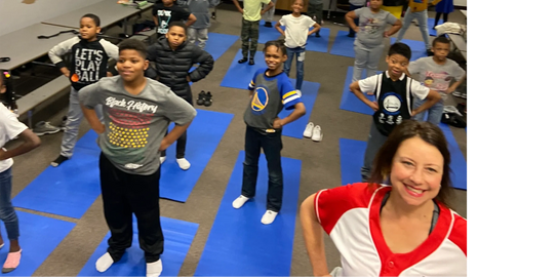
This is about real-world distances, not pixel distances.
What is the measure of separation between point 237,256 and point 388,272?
1.92m

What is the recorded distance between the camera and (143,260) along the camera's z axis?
3.04 metres

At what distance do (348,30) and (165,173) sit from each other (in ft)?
23.2

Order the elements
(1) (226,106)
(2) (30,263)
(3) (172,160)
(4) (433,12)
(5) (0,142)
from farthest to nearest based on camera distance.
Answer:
(4) (433,12)
(1) (226,106)
(3) (172,160)
(2) (30,263)
(5) (0,142)

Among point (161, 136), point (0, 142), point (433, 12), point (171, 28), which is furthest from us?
point (433, 12)

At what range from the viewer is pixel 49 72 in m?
6.17

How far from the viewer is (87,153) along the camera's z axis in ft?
14.2

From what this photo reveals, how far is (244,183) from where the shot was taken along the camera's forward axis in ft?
12.2

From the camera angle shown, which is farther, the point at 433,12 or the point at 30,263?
the point at 433,12

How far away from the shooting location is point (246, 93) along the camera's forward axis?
6.17 meters

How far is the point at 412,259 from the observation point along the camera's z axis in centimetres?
143

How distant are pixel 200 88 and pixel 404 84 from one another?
3.61 metres

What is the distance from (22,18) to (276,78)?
4412 mm

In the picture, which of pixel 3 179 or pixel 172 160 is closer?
pixel 3 179

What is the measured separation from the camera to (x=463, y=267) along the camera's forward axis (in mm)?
1387

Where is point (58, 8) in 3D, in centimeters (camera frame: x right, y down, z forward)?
(-349, -207, 639)

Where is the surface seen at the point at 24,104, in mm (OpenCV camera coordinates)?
(-2739, -375, 4324)

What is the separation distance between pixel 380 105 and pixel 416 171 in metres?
2.15

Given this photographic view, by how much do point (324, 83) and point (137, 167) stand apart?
191 inches

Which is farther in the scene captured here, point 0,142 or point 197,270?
point 197,270

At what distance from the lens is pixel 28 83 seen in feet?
18.6

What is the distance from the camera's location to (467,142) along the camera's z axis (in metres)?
5.47

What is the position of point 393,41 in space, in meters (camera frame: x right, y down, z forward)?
(2.55, -2.16, 9.12)
